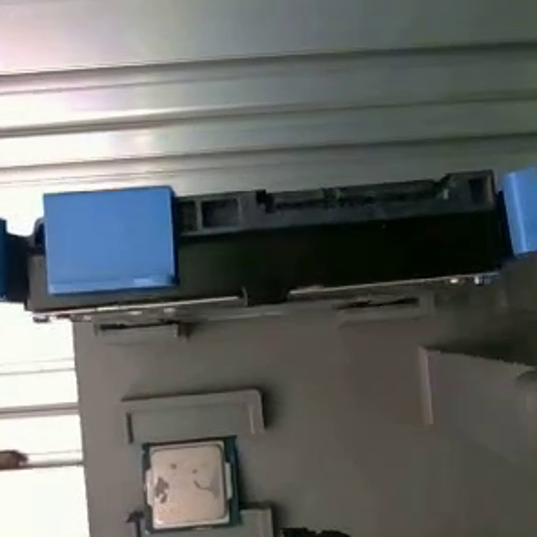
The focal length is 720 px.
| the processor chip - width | 3.5 centimeters |
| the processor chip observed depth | 28.7 centimeters |
